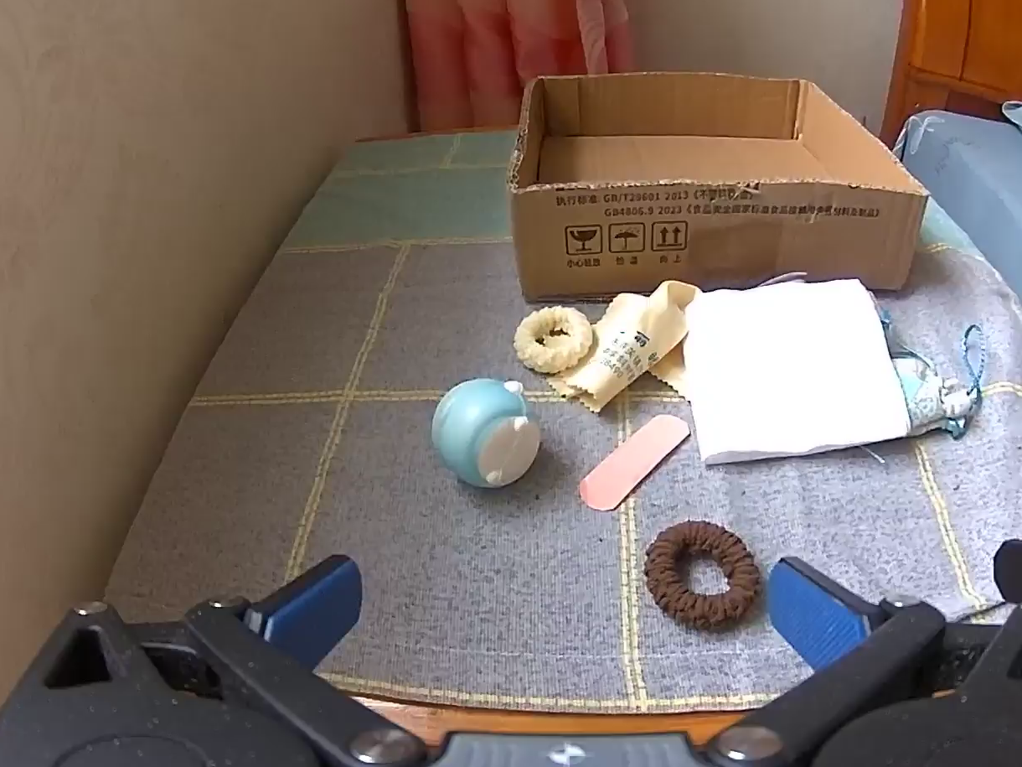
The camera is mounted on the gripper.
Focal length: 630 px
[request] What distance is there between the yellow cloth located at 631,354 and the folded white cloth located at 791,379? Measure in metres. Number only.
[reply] 0.080
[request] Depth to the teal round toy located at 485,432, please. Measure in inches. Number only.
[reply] 9.9
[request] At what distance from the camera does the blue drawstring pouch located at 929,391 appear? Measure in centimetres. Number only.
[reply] 28.0
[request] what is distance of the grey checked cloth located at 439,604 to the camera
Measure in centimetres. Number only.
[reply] 24.0
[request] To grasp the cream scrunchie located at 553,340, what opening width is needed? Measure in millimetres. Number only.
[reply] 43
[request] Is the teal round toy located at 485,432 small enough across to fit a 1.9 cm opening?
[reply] No.
